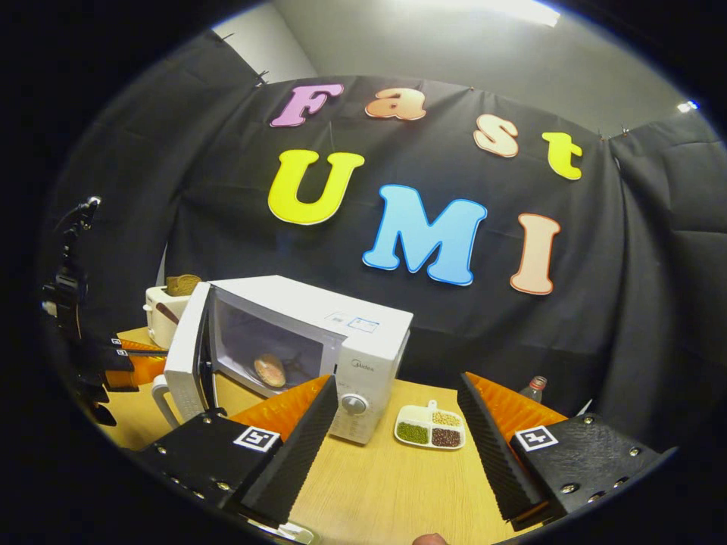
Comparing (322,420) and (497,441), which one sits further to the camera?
(322,420)

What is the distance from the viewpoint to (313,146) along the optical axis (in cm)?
81.3

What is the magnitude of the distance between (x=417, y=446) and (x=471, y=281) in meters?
0.547

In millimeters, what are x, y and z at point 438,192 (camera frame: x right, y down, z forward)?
(235, -297, 723)

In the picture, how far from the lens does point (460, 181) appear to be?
2.329ft

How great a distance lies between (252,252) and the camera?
84.7 cm

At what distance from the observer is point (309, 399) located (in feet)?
0.371

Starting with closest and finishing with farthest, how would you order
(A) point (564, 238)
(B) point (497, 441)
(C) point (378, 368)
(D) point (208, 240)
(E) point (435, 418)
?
(B) point (497, 441) → (C) point (378, 368) → (E) point (435, 418) → (A) point (564, 238) → (D) point (208, 240)

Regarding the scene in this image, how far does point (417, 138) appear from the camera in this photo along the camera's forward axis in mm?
744

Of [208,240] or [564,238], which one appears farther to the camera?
[208,240]

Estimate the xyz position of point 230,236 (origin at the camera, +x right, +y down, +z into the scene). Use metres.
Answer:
(-0.537, -0.163, 0.864)

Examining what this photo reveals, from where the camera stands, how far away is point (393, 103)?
2.521ft

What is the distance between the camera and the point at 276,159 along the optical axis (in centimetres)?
83.2

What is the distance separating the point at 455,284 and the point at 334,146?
71.0 cm

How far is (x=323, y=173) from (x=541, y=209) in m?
0.779

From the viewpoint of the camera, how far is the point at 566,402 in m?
0.530

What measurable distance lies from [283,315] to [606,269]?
995 millimetres

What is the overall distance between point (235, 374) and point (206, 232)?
29.01 inches

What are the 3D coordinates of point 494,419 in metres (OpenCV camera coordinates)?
(0.056, 0.076, 0.079)

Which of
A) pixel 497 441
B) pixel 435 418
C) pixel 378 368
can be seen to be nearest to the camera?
pixel 497 441

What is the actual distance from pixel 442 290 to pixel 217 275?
2.852 ft

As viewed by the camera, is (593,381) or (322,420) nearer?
(322,420)

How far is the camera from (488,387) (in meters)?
0.110
